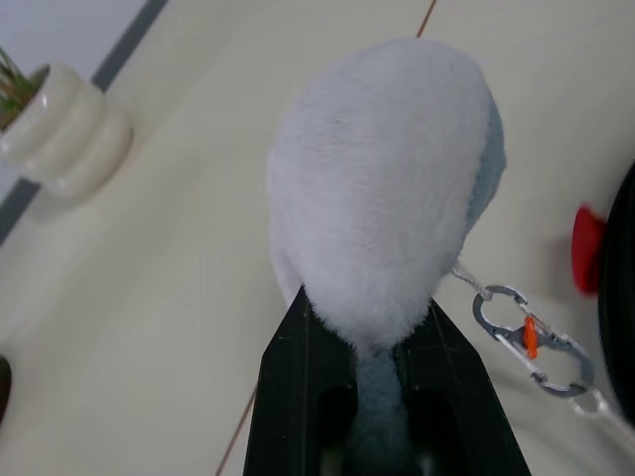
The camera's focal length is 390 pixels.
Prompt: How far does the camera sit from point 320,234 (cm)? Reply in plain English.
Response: I'd estimate 6.8 cm.

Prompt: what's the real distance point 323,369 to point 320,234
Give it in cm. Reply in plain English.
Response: My estimate is 2.2 cm.

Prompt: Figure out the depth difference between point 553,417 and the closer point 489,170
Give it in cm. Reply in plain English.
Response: Point 553,417 is 2.8 cm farther back.

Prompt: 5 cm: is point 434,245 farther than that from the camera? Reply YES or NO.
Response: YES

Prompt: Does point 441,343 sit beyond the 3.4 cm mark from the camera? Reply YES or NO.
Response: YES

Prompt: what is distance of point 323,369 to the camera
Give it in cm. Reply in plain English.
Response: Approximately 6.2 cm.

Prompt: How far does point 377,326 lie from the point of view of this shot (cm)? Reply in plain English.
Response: Looks like 6.6 cm.

